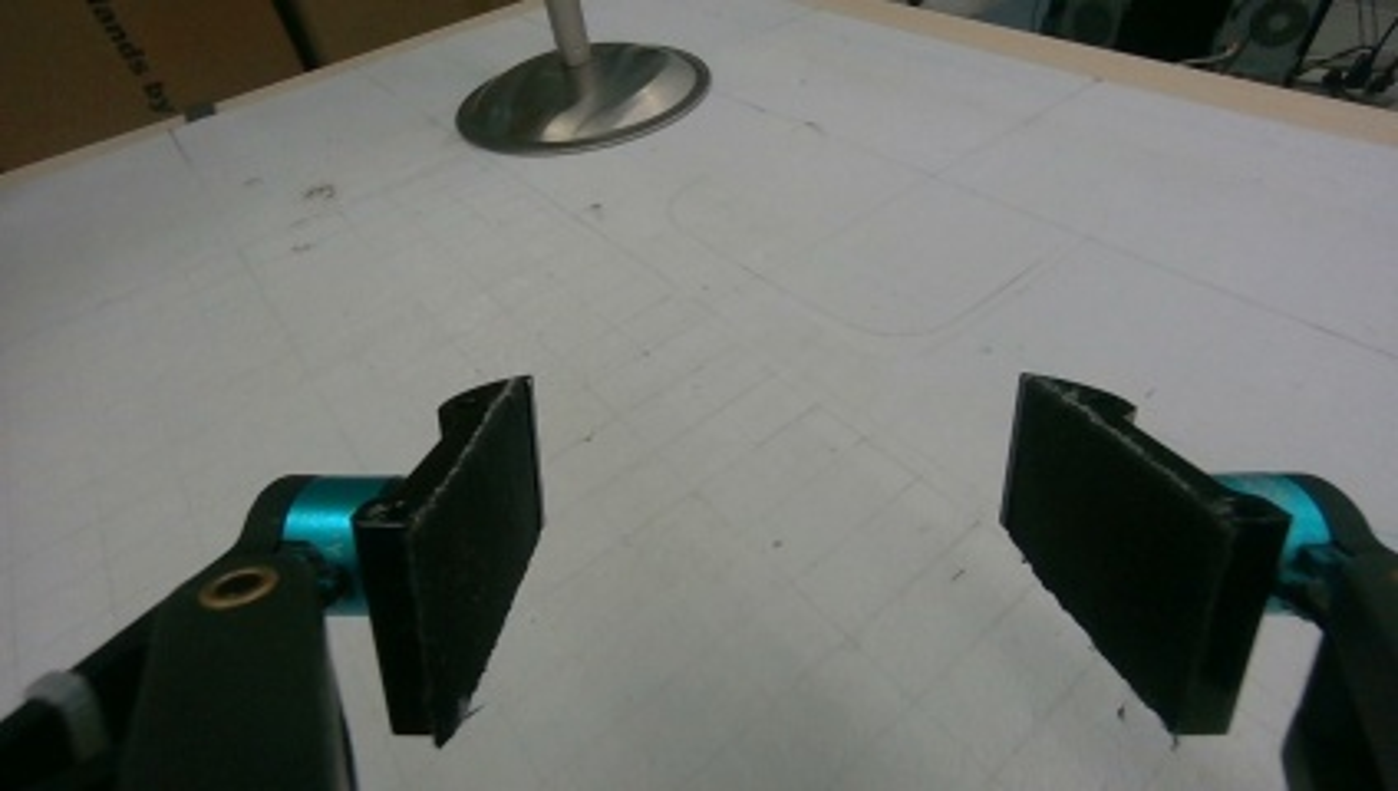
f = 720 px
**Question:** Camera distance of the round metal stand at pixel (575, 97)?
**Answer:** About 0.395 m

